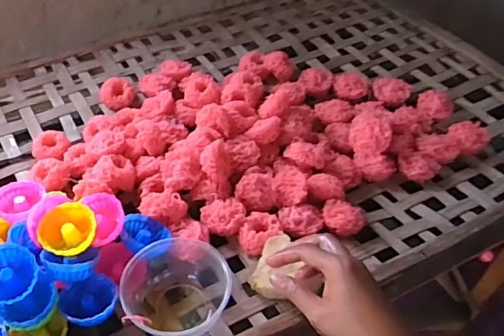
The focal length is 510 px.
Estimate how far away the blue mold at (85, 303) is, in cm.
52.8
